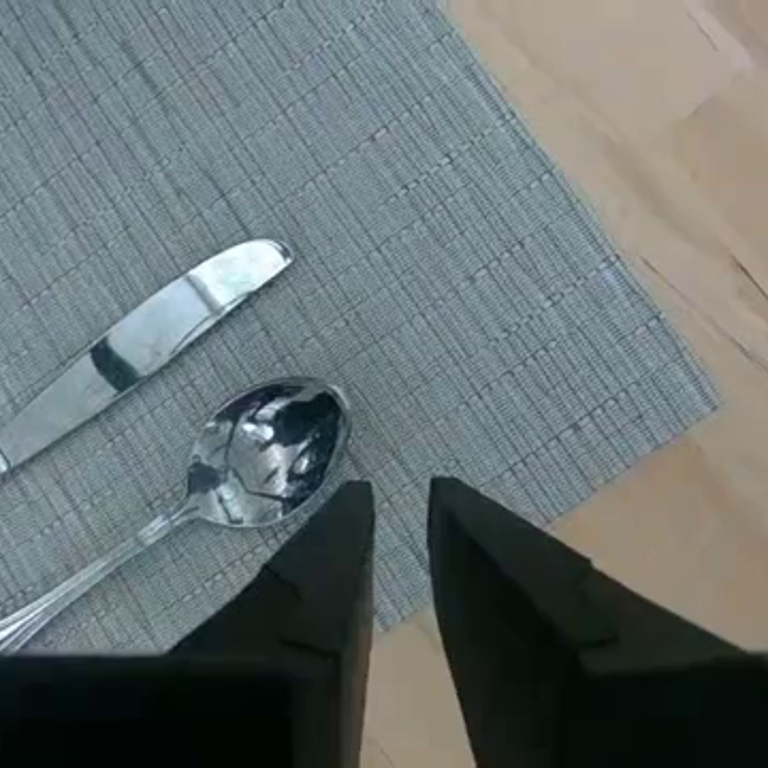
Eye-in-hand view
If the gripper moves 0.15 m in the direction it points, is it still short of the knife located at <71, 406>, or not?
A: Yes
B: No
=> B: No
The spoon located at <263, 449> within 0.2 m of the fingers' ends?
A: No
B: Yes
=> B: Yes
To get my fingers lined up with the knife located at <71, 406>, which way and how far do I move sideways?
A: 0.093 m left
B: 0.093 m right
=> A: 0.093 m left
